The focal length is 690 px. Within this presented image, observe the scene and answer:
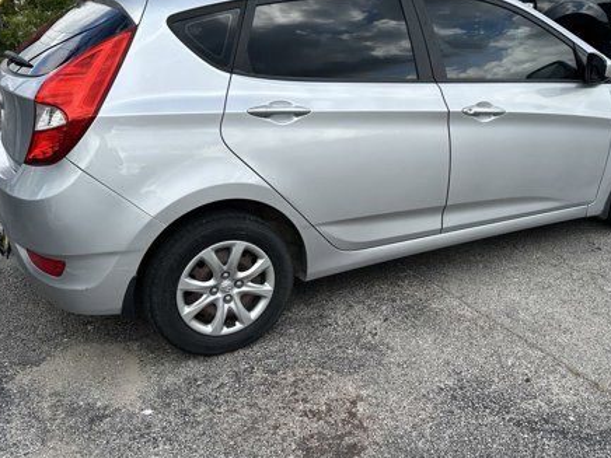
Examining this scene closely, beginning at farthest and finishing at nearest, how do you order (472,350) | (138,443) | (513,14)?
1. (513,14)
2. (472,350)
3. (138,443)

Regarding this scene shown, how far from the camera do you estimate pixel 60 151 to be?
2.67m

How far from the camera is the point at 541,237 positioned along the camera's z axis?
434cm

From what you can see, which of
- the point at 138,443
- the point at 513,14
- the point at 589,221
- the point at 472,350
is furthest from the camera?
the point at 589,221

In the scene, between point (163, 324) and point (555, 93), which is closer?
point (163, 324)

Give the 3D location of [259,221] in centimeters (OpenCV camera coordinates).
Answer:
(-19, -3, 301)

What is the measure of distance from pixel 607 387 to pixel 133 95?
2.23m

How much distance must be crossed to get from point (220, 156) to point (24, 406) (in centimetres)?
123

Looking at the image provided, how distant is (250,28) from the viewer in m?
2.93

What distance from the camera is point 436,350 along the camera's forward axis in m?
3.07

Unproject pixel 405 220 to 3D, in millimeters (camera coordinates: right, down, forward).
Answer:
(501, -42, 3404)

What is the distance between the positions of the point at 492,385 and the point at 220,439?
43.6 inches

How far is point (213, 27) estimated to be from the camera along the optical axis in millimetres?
2873

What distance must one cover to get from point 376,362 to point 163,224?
1082mm

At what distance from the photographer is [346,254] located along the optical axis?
3324 mm

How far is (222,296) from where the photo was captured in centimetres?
300

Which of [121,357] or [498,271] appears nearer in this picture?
[121,357]

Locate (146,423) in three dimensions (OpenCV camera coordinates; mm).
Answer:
(-591, 727, 2668)

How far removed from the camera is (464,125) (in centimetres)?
337

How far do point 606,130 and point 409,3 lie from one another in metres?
1.49

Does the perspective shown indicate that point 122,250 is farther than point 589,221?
No

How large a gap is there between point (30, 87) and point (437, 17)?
1.93 meters

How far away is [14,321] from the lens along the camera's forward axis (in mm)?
3449
